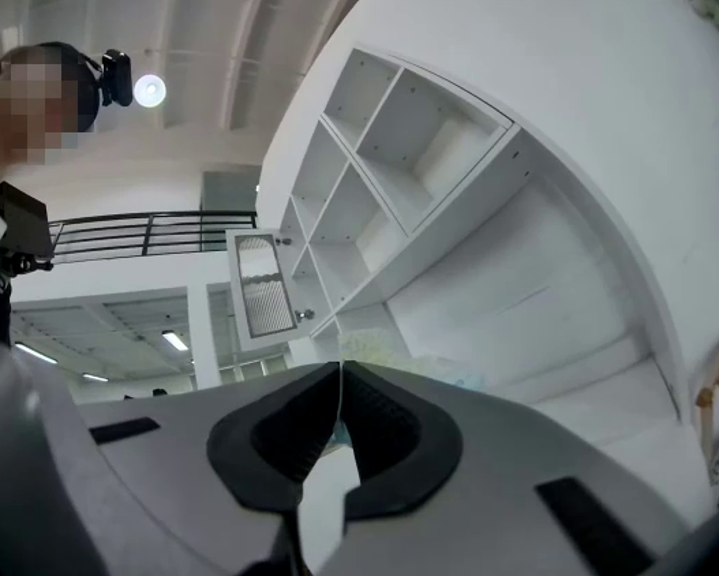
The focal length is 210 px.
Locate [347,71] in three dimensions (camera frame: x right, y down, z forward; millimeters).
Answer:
(-28, -730, 480)

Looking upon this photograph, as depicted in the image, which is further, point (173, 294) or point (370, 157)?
point (173, 294)

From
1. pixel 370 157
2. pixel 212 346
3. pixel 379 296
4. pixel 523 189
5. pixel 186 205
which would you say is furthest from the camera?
pixel 186 205

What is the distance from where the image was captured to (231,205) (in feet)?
10.46

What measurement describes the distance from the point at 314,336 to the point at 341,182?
0.65 metres

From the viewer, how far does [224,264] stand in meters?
2.20

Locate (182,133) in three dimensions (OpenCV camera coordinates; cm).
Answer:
(-343.8, -293.1, 248.9)

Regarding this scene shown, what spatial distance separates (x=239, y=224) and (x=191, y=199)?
105.2 cm

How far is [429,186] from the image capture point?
0.62 m

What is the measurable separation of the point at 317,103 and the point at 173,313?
3.38 metres

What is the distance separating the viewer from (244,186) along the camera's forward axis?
11.379 feet

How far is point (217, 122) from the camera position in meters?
2.68

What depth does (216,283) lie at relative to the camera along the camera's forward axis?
6.790 ft

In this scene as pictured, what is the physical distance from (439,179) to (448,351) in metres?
0.57

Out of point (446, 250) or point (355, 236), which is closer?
point (446, 250)

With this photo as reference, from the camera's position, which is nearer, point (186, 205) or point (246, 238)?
point (246, 238)

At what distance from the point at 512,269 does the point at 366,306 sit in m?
0.52

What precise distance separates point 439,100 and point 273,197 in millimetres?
2050

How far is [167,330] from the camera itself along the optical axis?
2.51 meters

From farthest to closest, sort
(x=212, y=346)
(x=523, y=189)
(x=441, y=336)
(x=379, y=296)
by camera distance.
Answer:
(x=212, y=346), (x=379, y=296), (x=441, y=336), (x=523, y=189)

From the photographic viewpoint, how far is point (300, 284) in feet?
3.42

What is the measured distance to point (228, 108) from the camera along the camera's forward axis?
255.4 centimetres

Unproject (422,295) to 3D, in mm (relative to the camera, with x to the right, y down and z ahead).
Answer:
(225, 29, 732)
